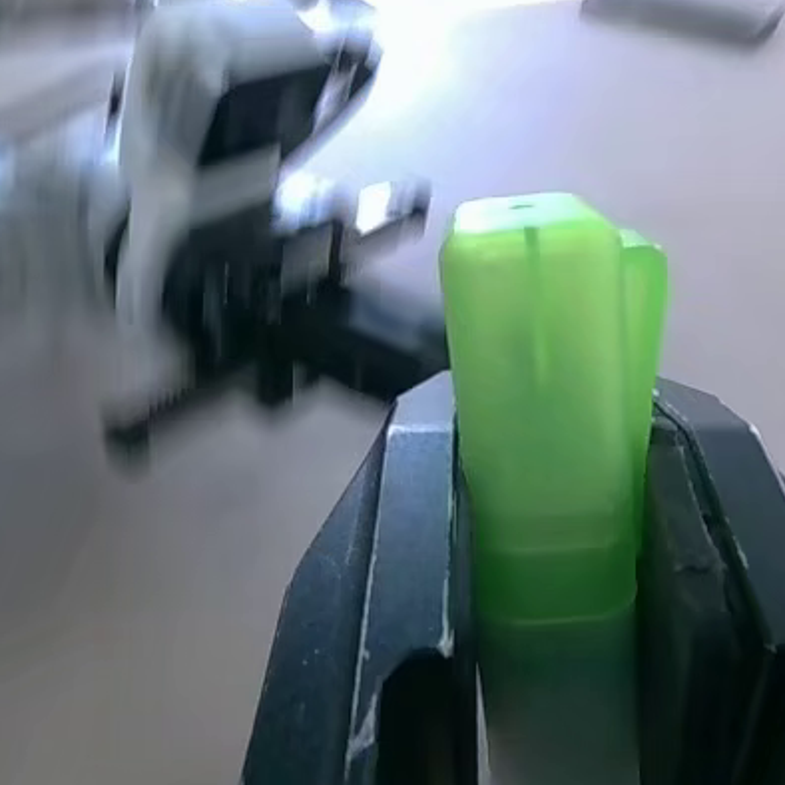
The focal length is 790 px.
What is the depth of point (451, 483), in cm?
7.0
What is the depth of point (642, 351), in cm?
7.0
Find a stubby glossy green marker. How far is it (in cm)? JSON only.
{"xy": [552, 293], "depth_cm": 6.6}
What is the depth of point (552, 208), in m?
0.07
